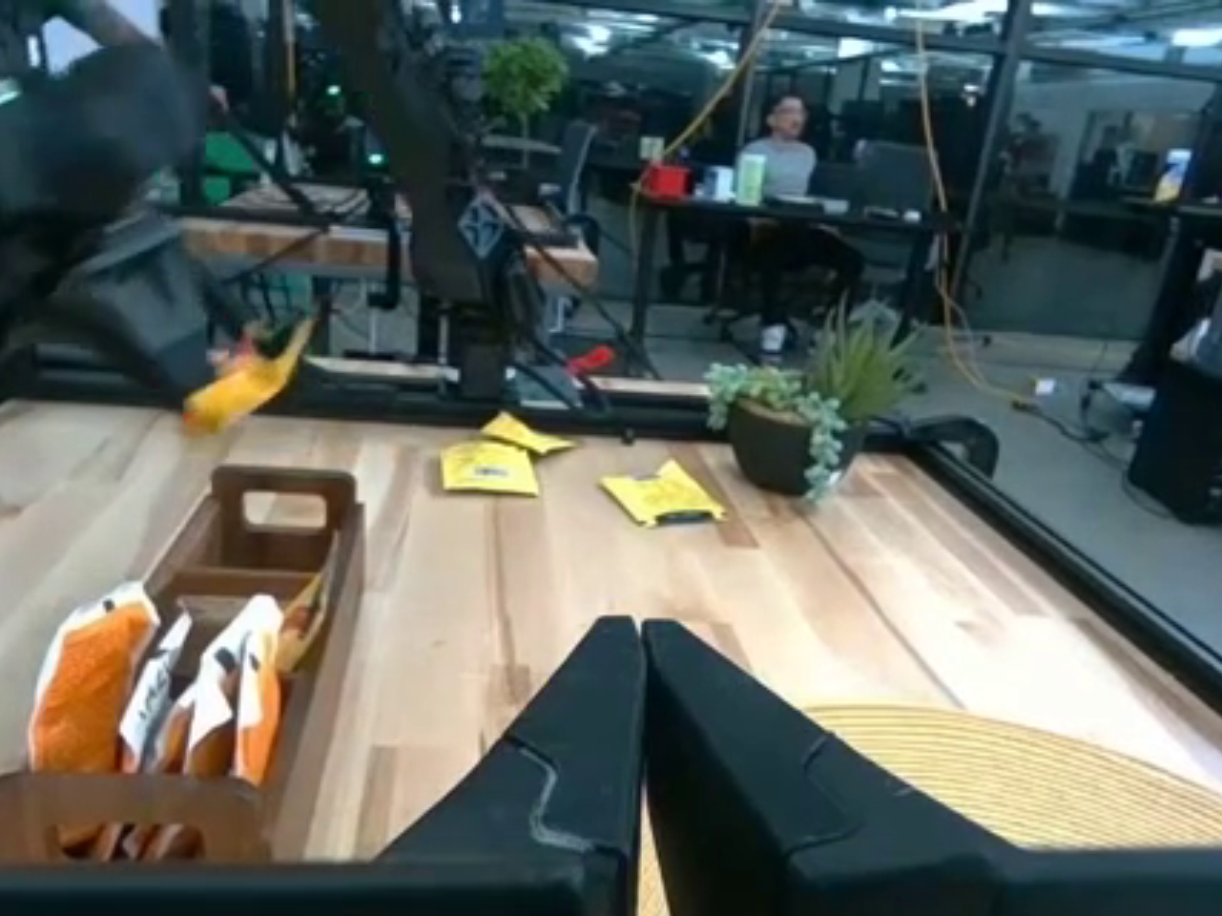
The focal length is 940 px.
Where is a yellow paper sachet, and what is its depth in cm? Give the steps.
Position in the image: (487, 468)
Edge pixels: (441, 464), (532, 470)
Apparent size = √((532 − 441)² + (470 − 464)²) = 91 px
Real size ≈ 6.4 cm
Depth = focal length × real size ÷ apparent size = 940 × 6.4 ÷ 91 = 66.1 cm
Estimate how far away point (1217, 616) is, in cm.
255.1
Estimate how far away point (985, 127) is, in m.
4.40
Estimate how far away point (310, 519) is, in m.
0.52
